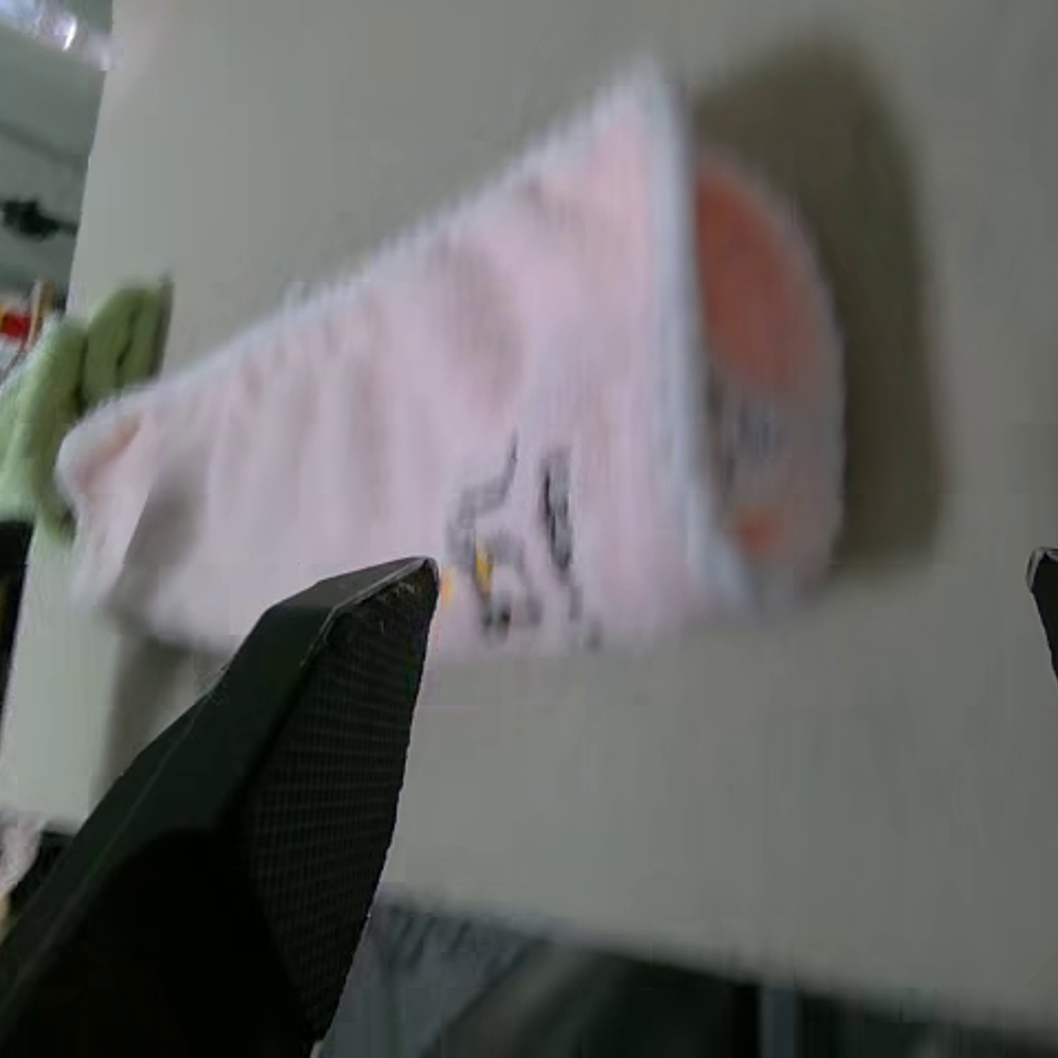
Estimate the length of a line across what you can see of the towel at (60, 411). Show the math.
Actual size ≈ 15.2 cm
Edges: (3, 519), (125, 289)
Size in the image = √((125 − 3)² + (519 − 289)²) = 260 px
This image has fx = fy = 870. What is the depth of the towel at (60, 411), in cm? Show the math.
Depth = focal length × actual size ÷ size in the image = 870 × 15.2 ÷ 260 = 50.9 cm
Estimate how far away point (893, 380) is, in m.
0.149
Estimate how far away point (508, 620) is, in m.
0.189
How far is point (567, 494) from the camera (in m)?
0.169
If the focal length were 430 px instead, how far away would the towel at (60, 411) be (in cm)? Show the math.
Depth = focal length × actual size ÷ size in the image = 430 × 15.2 ÷ 260 = 25.1 cm
